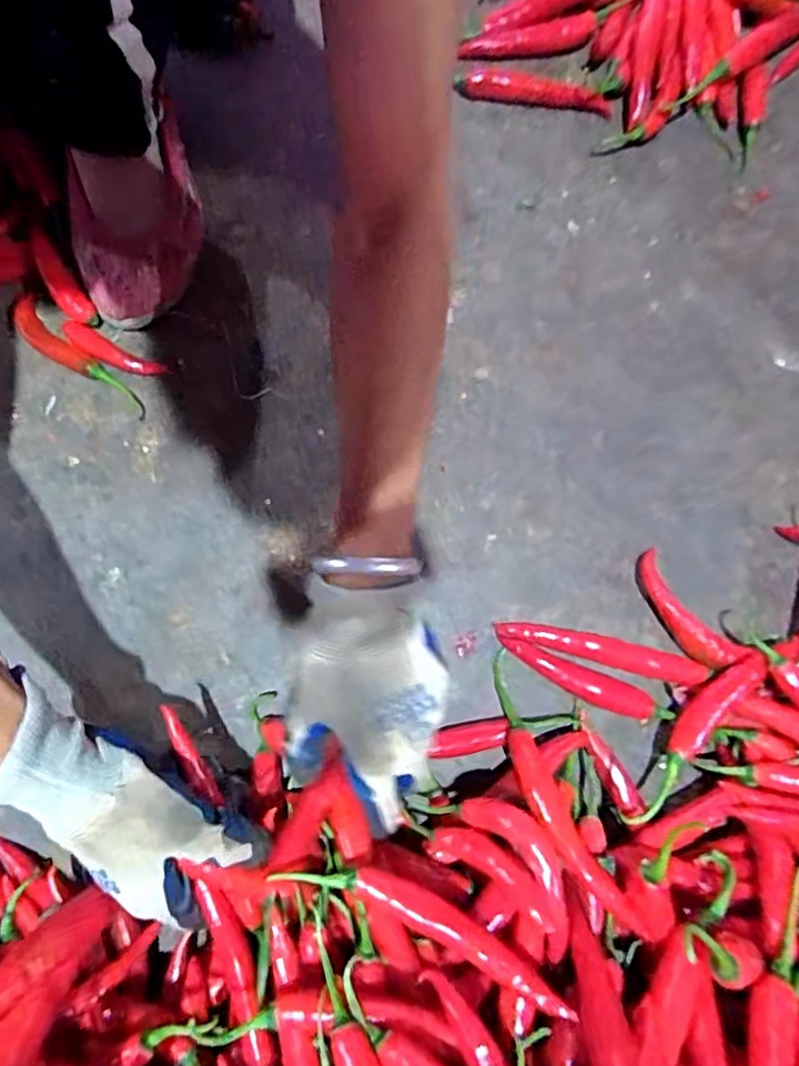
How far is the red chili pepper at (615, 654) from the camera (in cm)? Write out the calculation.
Endpoints: (497, 623), (707, 678)
Physical size: about 14.5 cm
Apparent size = sqrt((707 - 497)^2 + (678 - 623)^2) = 217 px
Focal length: about 650 px
Depth = focal length * physical size / apparent size = 650 * 14.5 / 217 = 43.4 cm
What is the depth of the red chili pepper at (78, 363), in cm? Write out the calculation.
Endpoints: (14, 301), (141, 418)
Physical size: about 12.8 cm
Apparent size = sqrt((141 - 14)^2 + (418 - 301)^2) = 173 px
Depth = focal length * physical size / apparent size = 650 * 12.8 / 173 = 48.1 cm
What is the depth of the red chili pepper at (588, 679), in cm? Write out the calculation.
Endpoints: (500, 643), (657, 708)
Physical size: about 11.2 cm
Apparent size = sqrt((657 - 500)^2 + (708 - 643)^2) = 170 px
Depth = focal length * physical size / apparent size = 650 * 11.2 / 170 = 42.8 cm
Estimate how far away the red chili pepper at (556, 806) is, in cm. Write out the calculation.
Endpoints: (493, 669), (646, 935)
Physical size: about 18.2 cm
Apparent size = sqrt((646 - 493)^2 + (935 - 669)^2) = 307 px
Depth = focal length * physical size / apparent size = 650 * 18.2 / 307 = 38.5 cm
